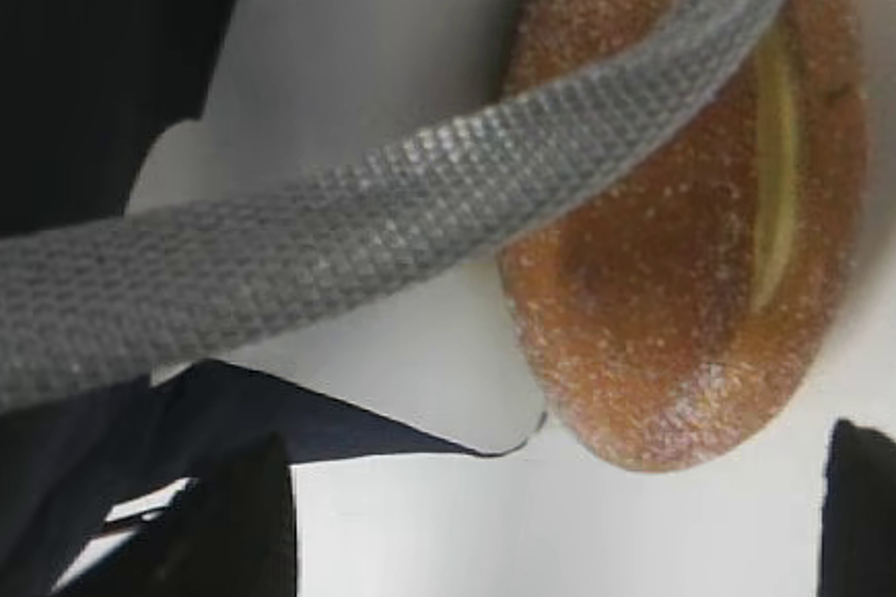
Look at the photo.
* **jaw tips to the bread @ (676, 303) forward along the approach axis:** 4 cm
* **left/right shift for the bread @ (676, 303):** 2 cm to the right
